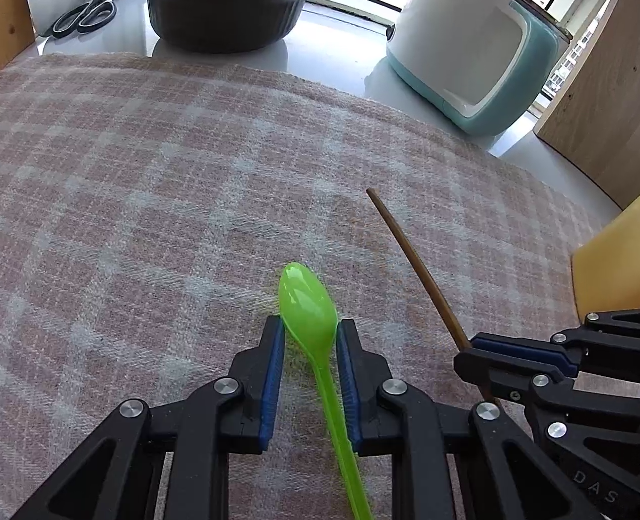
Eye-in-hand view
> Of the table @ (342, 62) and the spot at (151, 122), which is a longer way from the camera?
The table @ (342, 62)
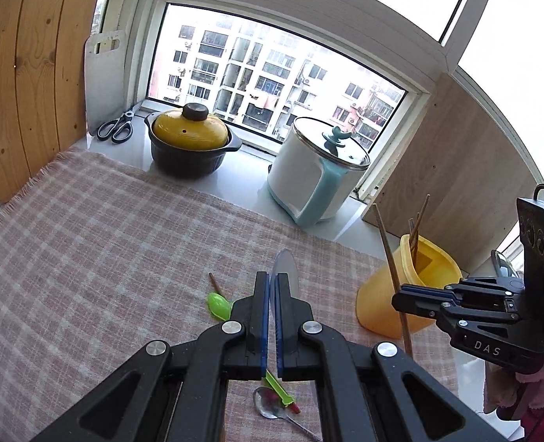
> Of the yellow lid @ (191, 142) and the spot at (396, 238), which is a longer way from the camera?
The spot at (396, 238)
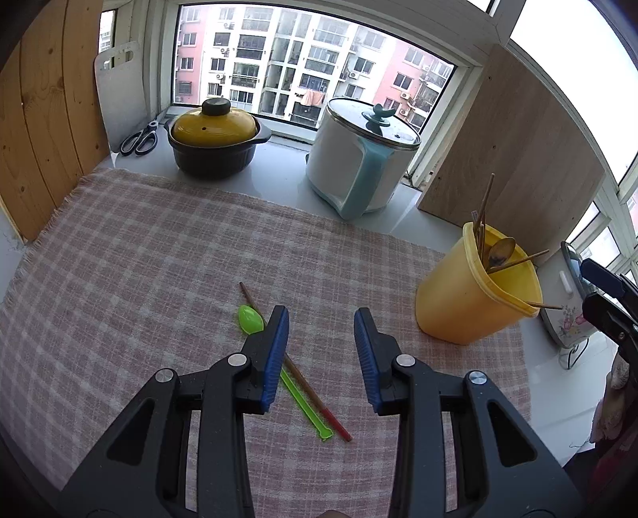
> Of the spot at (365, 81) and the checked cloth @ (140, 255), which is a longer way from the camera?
The spot at (365, 81)
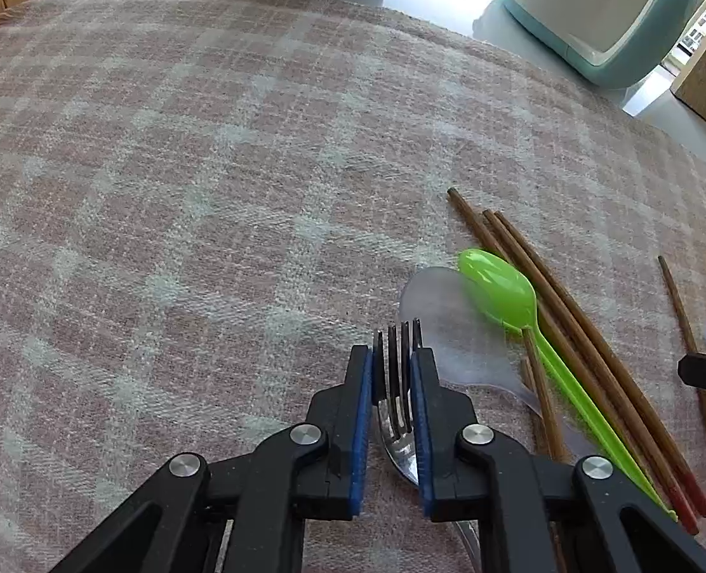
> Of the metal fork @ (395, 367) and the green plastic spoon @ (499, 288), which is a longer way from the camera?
The green plastic spoon
